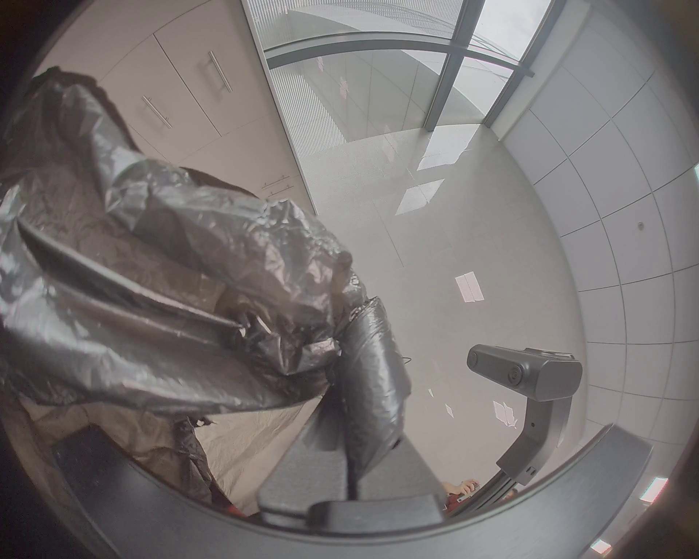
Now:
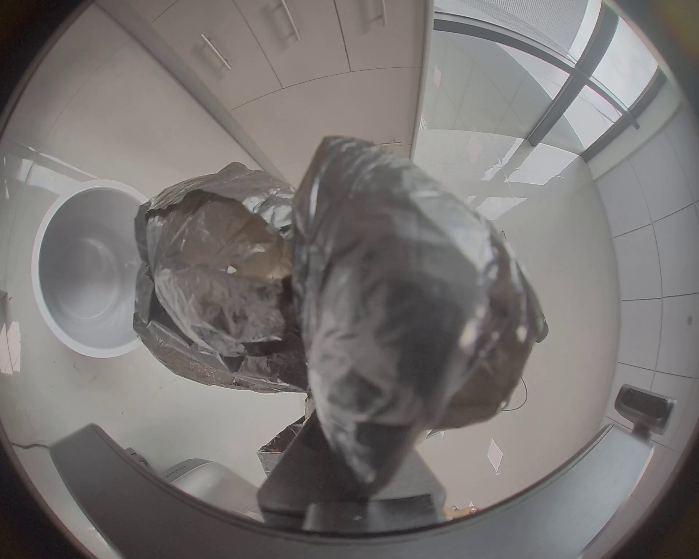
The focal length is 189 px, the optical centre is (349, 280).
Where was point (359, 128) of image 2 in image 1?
[248, 176]
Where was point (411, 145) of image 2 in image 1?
[300, 175]
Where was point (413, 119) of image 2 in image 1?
[290, 155]
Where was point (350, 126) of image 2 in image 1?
[240, 177]
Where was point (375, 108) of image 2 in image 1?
[253, 157]
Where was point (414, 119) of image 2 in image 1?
[291, 154]
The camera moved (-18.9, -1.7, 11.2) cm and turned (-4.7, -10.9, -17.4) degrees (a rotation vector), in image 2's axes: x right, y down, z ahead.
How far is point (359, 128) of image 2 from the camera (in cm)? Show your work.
Match in image 1: (248, 176)
Lens distortion: too large to triangulate
Estimated depth ≈ 62.7 cm
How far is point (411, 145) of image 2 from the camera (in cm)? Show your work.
Match in image 1: (300, 175)
Lens distortion: too large to triangulate
Estimated depth ≈ 71.7 cm
